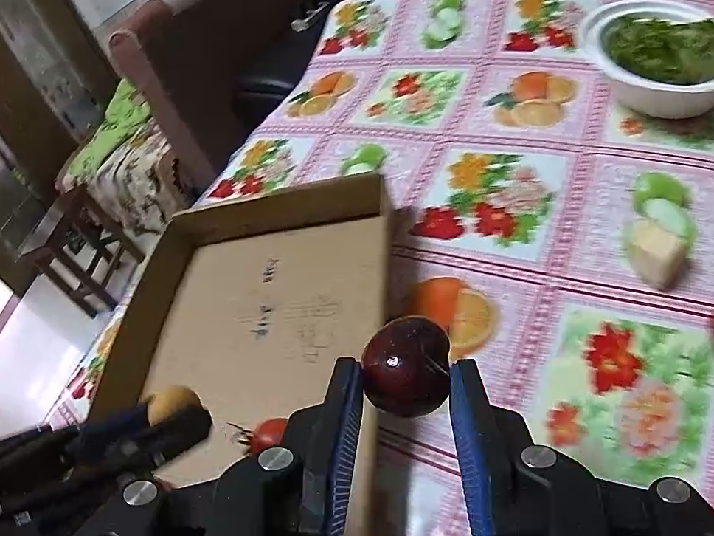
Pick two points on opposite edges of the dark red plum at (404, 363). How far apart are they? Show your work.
Physical size ≈ 3.0 cm
Edges: (404, 417), (405, 316)
Size in the image = sqrt((405 - 404)^2 + (417 - 316)^2) = 101 px
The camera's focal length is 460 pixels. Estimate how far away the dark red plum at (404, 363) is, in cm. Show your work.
Distance = focal length * physical size / size in the image = 460 * 3.0 / 101 = 13.7 cm
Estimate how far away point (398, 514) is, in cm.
20.3
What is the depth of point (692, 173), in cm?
27.5
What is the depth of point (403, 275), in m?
0.30
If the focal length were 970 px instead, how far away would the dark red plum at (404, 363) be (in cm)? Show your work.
Distance = focal length * physical size / size in the image = 970 * 3.0 / 101 = 28.8 cm
